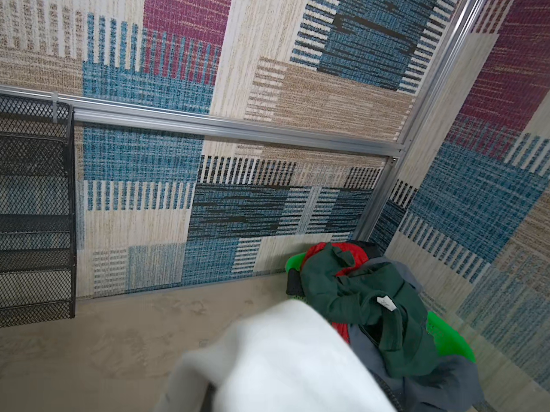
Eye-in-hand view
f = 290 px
What's the z-distance of the surface at (533, 404) from the camera? Give it in cm. Use a full sentence.
The distance from the camera to the surface at (533, 404) is 65.9 cm.
What's the z-distance of the surface at (528, 341) from the camera? Give it in cm. Use a full sentence.
The distance from the camera to the surface at (528, 341) is 65.9 cm.
What's the z-distance of the surface at (63, 109) from the camera? Give it in cm. Use a full sentence.
The distance from the camera to the surface at (63, 109) is 37.6 cm.
